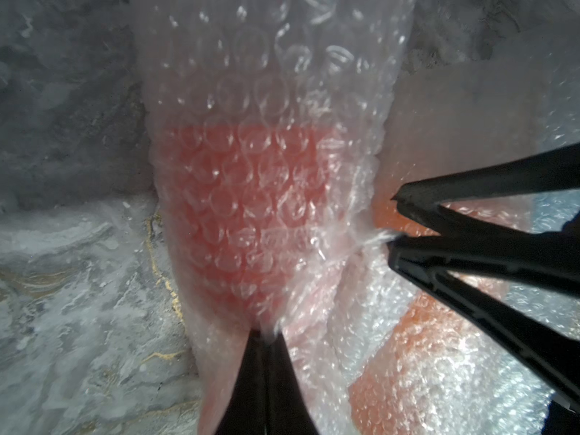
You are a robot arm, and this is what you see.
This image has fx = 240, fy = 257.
1. What depth does the camera see point column 44, row 99 at (millimeters)? Number only.
101
2. which of point column 102, row 23 and point column 436, row 347 does the camera see from farther away
point column 436, row 347
3. So how far is point column 17, row 138 from point column 82, row 79 (millimeters)? Number only.
38
4. Point column 93, row 119 — depth (millimeters)? Number only.
111
5. Depth to point column 82, row 79, please. Report lengths in millimeters. Number only.
105
6. For this image, determine the depth of point column 17, row 138. Report lengths in millimeters. Number only.
100
7. Need depth of point column 143, row 99 from the camera. Report lengths in millimeters. Number only.
116
